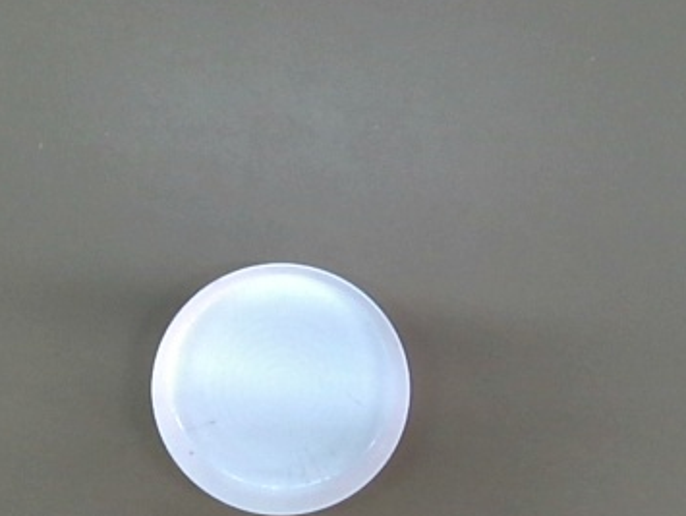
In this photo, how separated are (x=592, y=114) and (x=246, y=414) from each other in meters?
0.332

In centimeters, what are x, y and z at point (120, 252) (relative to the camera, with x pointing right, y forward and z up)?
(-16.3, 53.9, 0.4)

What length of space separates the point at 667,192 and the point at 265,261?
296 millimetres

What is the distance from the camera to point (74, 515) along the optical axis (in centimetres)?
55.0

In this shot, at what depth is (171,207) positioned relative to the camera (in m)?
0.539

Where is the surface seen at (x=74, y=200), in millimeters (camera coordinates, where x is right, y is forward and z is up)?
(-196, 535, 42)

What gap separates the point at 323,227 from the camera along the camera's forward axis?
54.6 centimetres

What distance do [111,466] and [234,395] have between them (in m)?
0.111

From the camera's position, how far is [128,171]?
0.536m

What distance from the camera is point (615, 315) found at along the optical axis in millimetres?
563

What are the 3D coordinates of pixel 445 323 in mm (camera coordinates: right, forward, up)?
(75, 556, -49)

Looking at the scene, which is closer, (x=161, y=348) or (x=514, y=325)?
(x=161, y=348)

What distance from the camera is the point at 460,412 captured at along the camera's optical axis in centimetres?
56.1

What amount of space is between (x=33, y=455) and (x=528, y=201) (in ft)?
1.356

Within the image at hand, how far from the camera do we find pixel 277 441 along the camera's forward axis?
0.549m

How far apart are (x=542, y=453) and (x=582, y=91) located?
26.7 cm

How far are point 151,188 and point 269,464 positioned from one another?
22.1cm

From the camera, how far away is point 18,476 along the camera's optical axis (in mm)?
545

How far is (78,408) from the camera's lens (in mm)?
545
